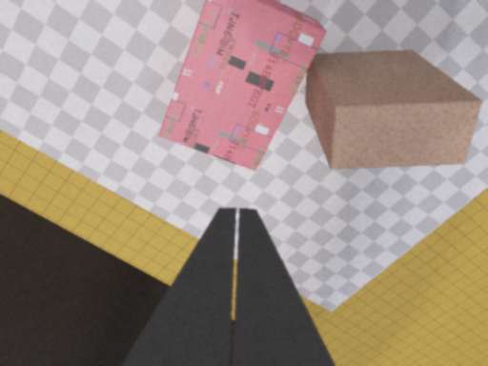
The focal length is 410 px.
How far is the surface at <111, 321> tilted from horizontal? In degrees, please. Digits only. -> 90
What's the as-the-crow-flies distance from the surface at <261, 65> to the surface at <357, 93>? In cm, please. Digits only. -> 6.8
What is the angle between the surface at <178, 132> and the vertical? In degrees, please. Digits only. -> 90
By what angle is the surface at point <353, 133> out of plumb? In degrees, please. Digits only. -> 90
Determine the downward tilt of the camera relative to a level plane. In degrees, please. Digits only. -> 58
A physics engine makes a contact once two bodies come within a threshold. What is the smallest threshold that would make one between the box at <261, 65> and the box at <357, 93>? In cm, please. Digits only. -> 0.4
